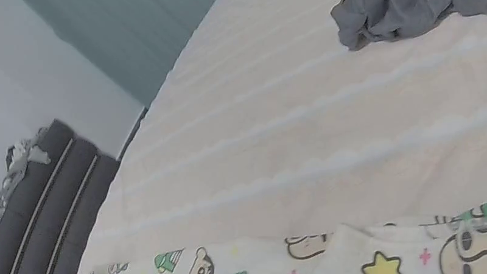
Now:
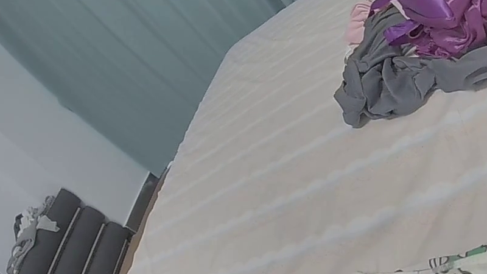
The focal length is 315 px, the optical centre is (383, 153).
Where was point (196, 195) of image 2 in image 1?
[175, 123]
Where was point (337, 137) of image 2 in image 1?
[330, 60]
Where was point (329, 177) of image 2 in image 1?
[315, 104]
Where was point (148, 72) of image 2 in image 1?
[147, 2]
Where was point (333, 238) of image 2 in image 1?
[311, 174]
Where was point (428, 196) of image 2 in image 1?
[432, 131]
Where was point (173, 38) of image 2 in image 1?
out of view
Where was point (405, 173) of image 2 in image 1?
[405, 102]
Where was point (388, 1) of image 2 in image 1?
out of view
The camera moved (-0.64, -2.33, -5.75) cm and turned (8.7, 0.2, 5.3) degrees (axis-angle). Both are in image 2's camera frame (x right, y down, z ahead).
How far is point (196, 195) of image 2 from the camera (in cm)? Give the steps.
In image 1: (175, 123)
Lens distortion: too large to triangulate
Depth by eye ≈ 52.0 cm
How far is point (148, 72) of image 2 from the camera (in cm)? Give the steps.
In image 1: (147, 2)
Lens distortion: too large to triangulate
Depth by eye ≈ 152.6 cm
